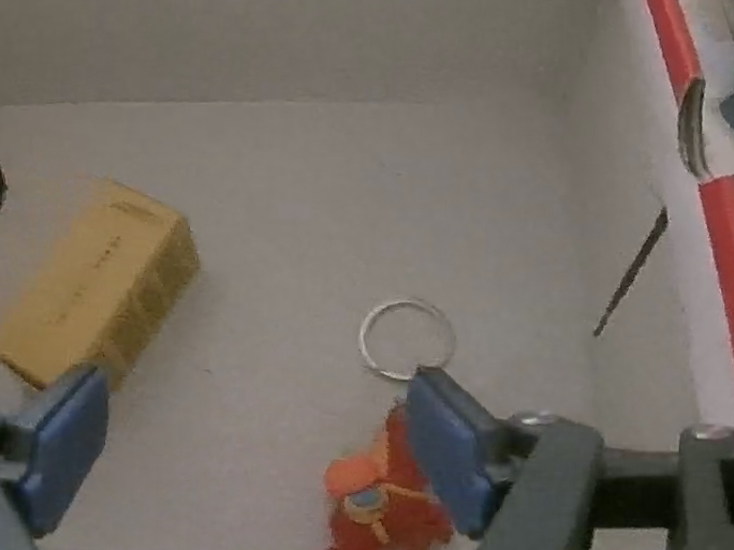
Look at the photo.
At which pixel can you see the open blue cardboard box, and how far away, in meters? No open blue cardboard box in view
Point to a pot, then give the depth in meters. Pot not visible
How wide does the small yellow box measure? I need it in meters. 0.041 m
